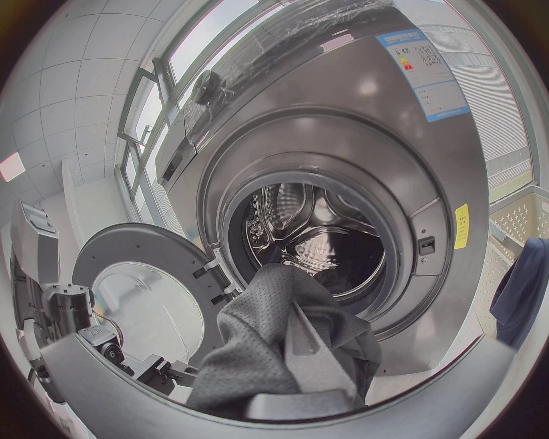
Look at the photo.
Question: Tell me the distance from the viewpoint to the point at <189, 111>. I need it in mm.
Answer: The point at <189, 111> sits about 209mm away.

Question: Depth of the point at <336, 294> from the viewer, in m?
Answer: Close to 0.303m.

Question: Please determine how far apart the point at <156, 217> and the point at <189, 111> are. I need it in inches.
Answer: About 101.4in.

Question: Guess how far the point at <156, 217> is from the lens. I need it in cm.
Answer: Around 204.6cm.

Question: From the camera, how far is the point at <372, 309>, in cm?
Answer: About 18.9cm.

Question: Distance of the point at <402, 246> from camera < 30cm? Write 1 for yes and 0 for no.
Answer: 1

